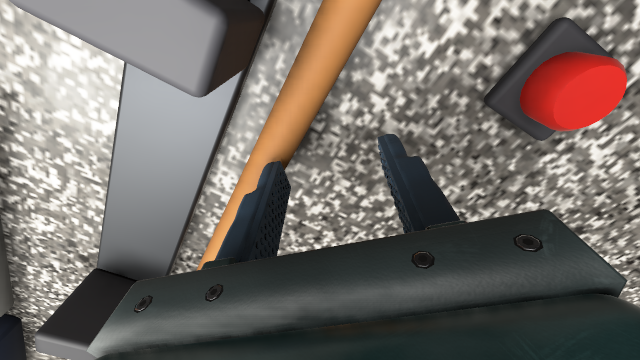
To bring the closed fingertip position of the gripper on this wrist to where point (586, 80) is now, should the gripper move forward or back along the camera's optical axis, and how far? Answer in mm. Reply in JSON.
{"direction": "back", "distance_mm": 32}

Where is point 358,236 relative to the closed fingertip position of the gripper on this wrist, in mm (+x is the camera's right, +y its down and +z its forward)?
(26, 57, 69)

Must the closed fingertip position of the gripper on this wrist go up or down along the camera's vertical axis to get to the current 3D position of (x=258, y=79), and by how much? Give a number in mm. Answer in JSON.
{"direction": "up", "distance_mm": 49}

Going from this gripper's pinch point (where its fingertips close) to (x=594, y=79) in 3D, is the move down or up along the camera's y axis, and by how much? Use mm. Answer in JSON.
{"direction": "up", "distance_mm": 36}

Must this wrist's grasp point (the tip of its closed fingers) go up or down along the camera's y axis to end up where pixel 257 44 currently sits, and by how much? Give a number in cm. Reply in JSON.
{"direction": "up", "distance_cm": 6.0}

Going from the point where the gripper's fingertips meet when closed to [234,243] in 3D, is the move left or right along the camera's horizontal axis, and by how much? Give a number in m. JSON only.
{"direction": "left", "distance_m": 0.039}

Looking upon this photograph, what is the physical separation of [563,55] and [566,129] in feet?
0.121

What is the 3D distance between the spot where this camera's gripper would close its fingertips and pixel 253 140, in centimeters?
5.9

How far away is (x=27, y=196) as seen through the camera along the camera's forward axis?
8.15 inches

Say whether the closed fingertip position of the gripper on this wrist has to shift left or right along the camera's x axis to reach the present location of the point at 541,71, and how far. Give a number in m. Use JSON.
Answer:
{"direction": "right", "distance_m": 0.106}

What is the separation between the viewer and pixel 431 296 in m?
0.050

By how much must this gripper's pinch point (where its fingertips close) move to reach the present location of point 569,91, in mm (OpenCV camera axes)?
(110, -32, -30)

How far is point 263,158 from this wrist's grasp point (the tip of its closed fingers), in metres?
0.041

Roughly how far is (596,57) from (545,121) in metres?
0.031

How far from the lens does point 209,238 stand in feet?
0.745

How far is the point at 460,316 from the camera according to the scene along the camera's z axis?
1.79 inches

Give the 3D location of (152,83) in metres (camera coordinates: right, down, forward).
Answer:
(-0.093, -0.053, 0.145)

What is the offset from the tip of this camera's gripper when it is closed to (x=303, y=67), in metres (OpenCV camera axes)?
(-0.015, -0.046, -0.023)

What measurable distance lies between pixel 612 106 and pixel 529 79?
0.037 m

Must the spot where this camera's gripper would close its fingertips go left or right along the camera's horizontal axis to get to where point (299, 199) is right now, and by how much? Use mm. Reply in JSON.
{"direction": "left", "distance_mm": 22}
